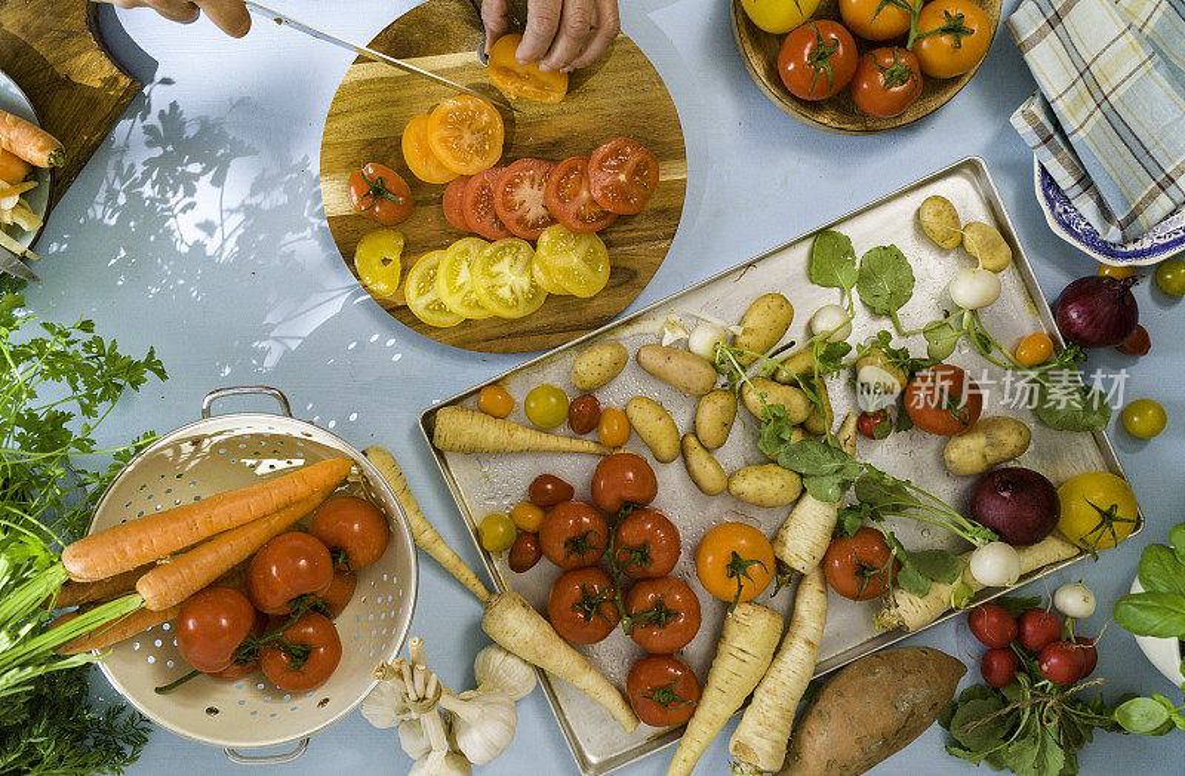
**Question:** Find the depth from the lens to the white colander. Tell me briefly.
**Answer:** 75 centimeters or so.

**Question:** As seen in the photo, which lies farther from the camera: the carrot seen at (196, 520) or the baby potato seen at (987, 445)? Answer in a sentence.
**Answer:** That's the baby potato.

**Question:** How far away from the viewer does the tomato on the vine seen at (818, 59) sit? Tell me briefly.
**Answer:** About 78 centimeters.

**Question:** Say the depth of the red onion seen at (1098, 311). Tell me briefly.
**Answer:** Close to 81 centimeters.

